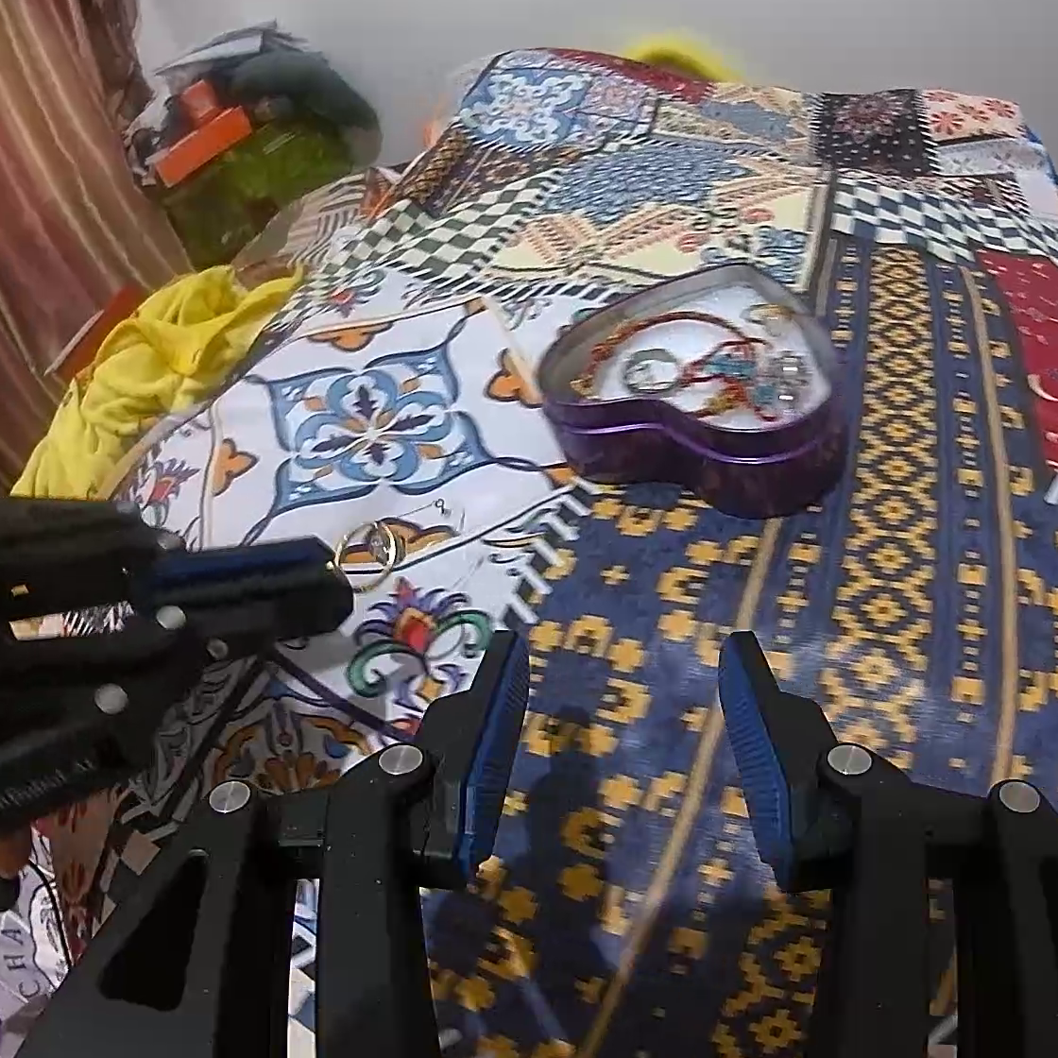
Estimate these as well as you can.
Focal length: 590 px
Input: If a hand at the photo's centre reaches for the purple heart-shaped tin located at (730, 468), does it go right or left?
[A] right
[B] left
Output: [A] right
Input: To tow the yellow cloth located at (126, 373) toward the nearer side edge of the picture, do you pull it right?
[A] yes
[B] no
Output: [B] no
